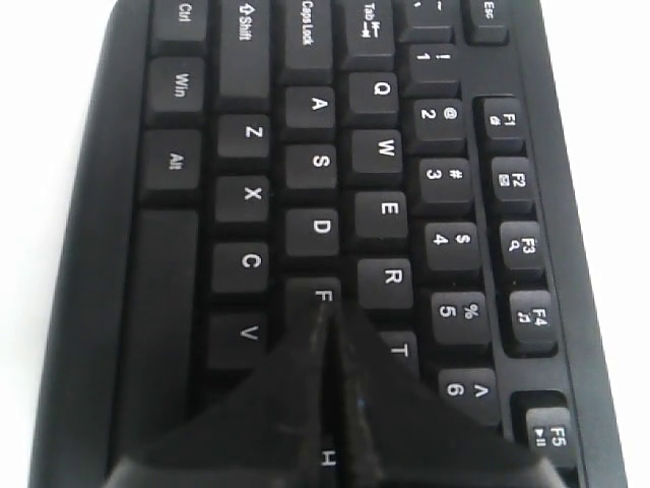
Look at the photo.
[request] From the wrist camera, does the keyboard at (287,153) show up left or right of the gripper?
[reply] Left
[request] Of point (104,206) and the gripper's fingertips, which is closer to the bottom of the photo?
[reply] The gripper's fingertips
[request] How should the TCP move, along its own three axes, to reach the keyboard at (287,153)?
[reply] 1.1 centimeters left / 4.3 centimeters up / 4.0 centimeters forward
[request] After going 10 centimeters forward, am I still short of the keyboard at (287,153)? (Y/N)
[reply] N
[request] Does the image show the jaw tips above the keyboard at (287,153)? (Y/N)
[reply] N
